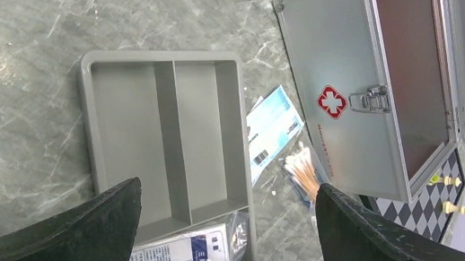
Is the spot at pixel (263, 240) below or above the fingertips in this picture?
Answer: below
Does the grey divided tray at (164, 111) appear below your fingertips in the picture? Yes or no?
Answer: no
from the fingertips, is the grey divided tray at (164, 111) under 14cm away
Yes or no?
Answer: no
